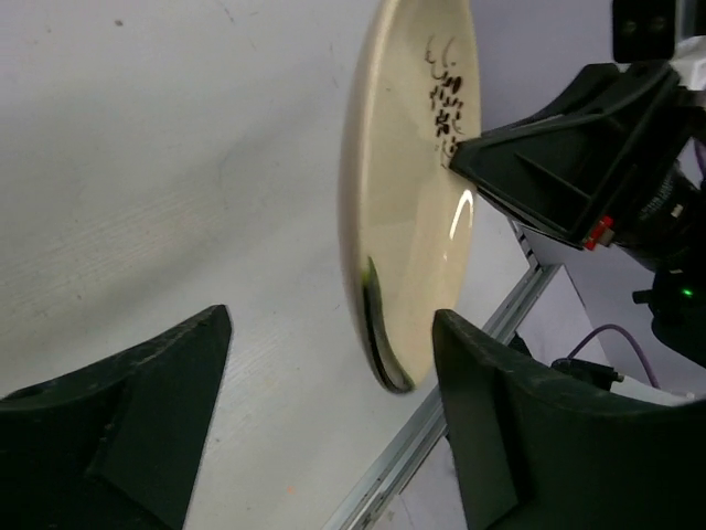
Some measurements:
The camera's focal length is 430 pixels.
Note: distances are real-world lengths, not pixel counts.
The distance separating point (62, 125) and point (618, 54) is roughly 39.5 centimeters.
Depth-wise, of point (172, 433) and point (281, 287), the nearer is point (172, 433).
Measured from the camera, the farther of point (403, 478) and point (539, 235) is point (539, 235).
